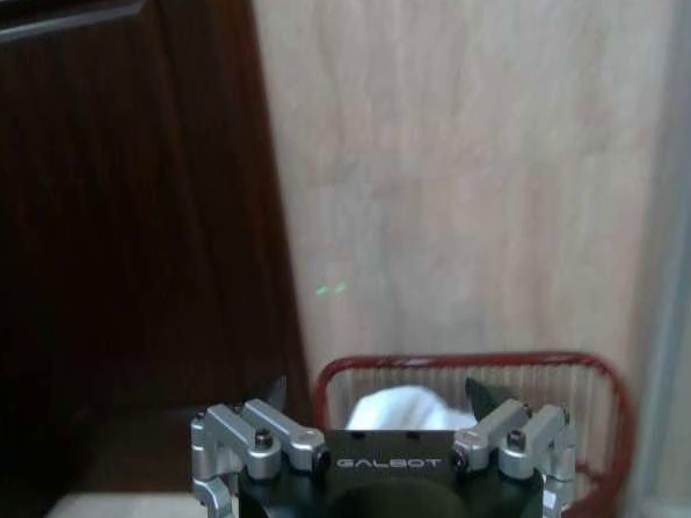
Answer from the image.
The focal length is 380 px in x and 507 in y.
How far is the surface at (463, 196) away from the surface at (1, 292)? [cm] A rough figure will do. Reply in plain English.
It's about 94 cm.

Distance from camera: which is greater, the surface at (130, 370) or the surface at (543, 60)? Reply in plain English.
The surface at (130, 370), by depth.

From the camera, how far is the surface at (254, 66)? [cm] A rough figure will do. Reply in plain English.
That's 48 cm.

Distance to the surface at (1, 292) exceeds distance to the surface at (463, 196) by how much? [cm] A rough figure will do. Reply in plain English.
I'd say 31 cm.

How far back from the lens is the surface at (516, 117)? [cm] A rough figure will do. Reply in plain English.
I'd estimate 46 cm.

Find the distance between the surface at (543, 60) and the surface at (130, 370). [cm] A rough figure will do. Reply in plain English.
Around 88 cm.

